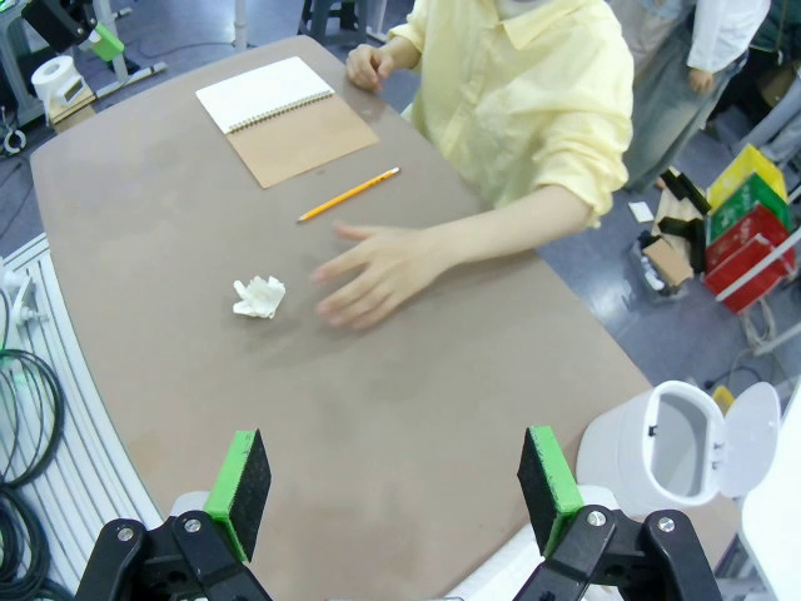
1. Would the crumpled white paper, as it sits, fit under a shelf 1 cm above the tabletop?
no
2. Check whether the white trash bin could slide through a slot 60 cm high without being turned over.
yes
